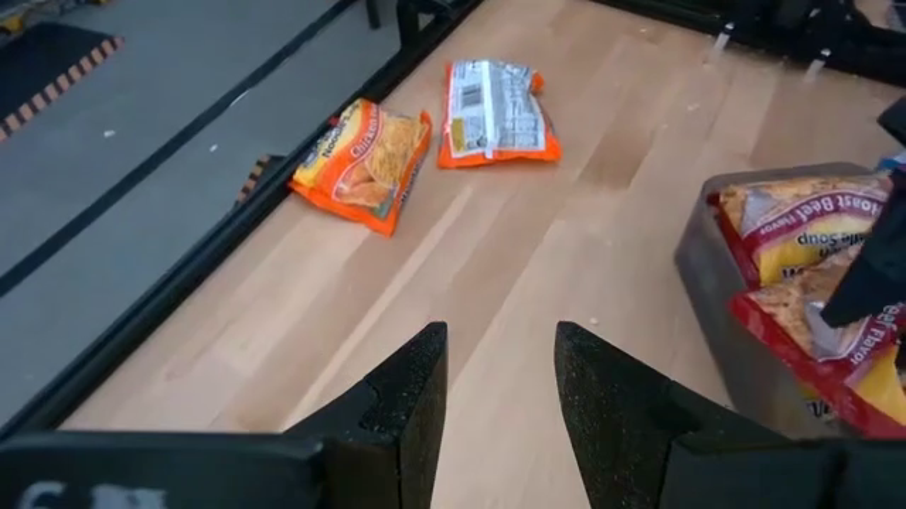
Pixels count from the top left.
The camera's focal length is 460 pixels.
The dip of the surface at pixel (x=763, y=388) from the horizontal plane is 90°.
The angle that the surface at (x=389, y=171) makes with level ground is 35°.
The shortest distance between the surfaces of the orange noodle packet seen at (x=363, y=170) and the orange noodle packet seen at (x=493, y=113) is 0.011 m.
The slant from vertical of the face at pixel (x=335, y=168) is 65°.
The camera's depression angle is 58°.
